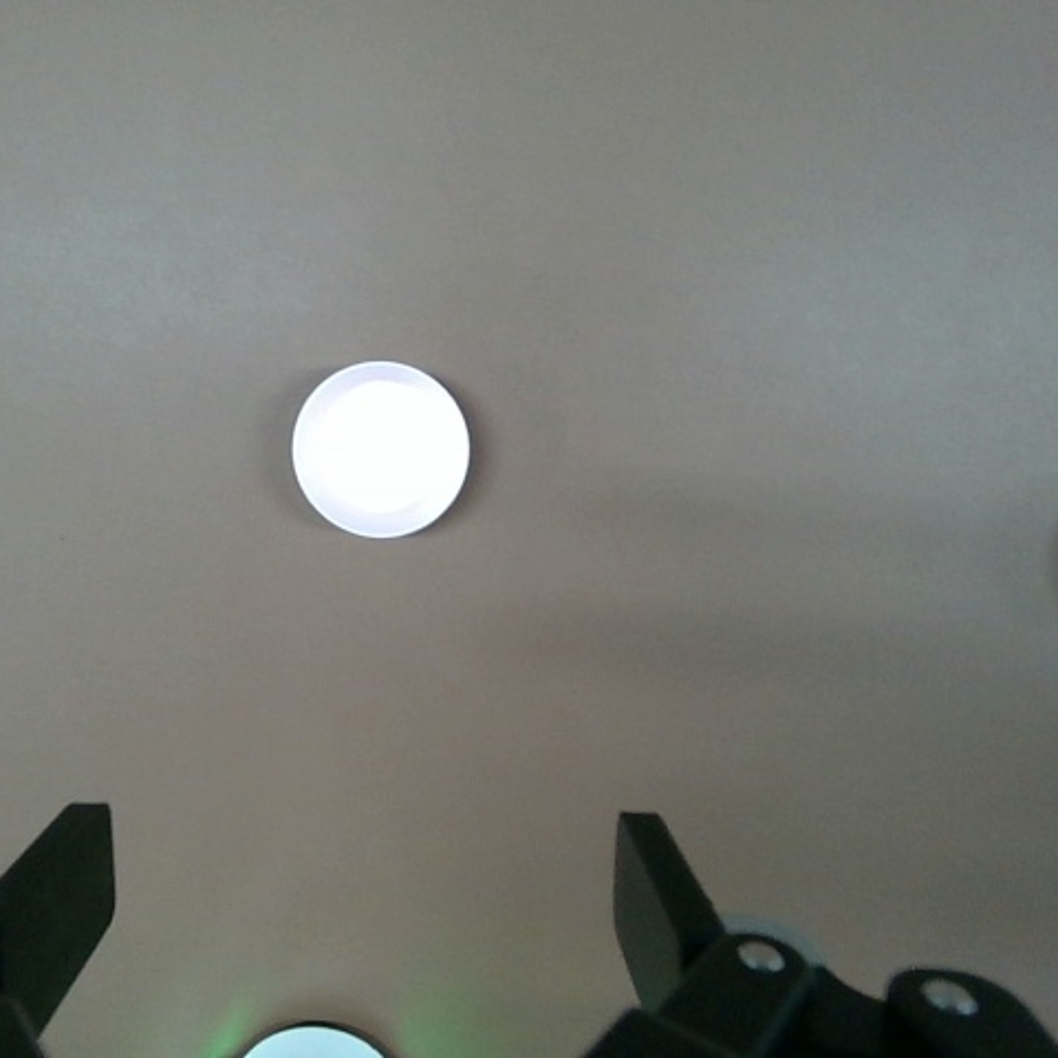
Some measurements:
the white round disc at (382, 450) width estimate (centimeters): 12.4
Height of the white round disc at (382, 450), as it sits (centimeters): 1.9
